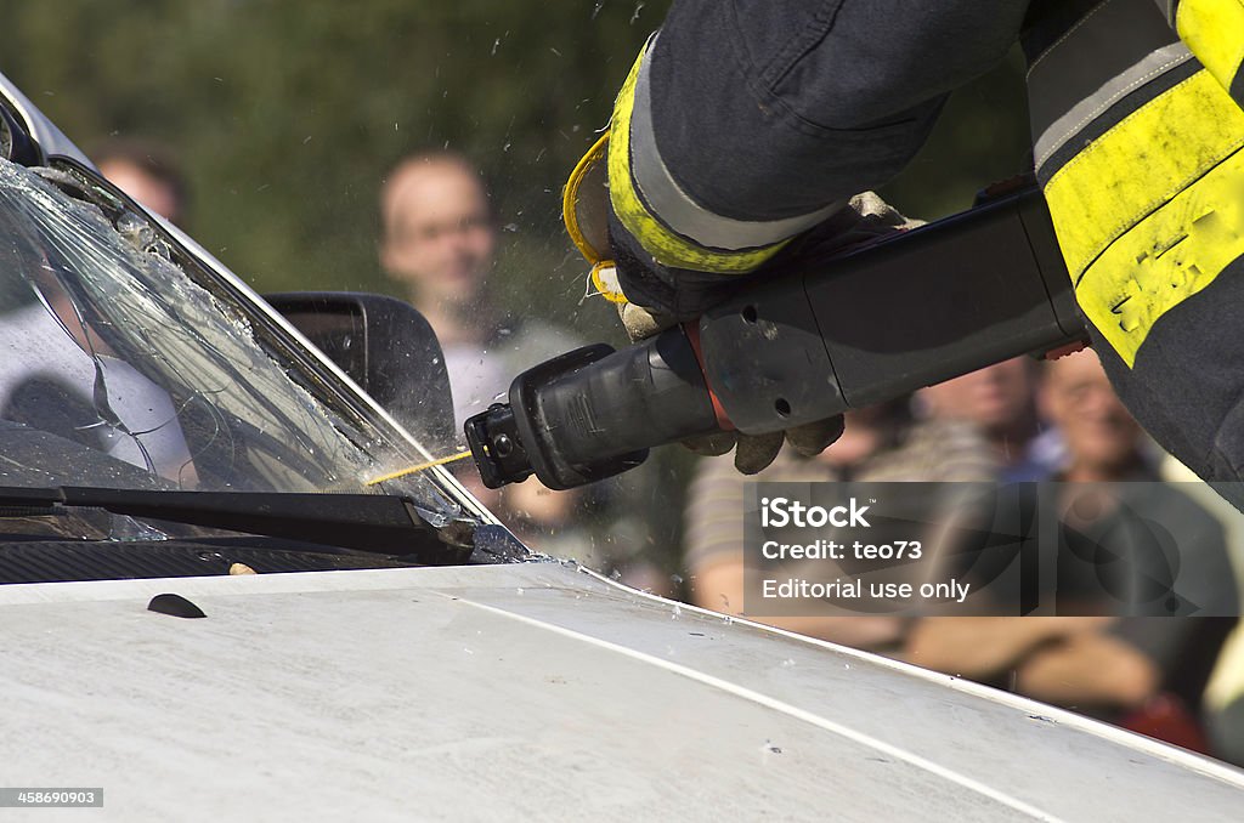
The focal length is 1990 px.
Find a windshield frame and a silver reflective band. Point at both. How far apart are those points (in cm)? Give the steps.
Windshield frame: at (273, 333), depth ~ 164.5 cm
Silver reflective band: at (683, 204), depth ~ 131.1 cm
Gap in the image plane ~ 33.5 cm
Depth gap = 164.5 - 131.1 = 33.4 cm
Total distance = sqrt(gap in the image plane**2 + depth gap**2) = sqrt(33.5**2 + 33.4**2) = 47.3 cm
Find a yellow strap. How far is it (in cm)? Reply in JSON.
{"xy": [645, 222], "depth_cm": 135.1}
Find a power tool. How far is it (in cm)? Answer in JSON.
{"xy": [793, 348], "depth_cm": 144.7}
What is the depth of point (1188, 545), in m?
2.248
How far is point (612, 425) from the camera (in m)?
1.556
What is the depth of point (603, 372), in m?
1.557
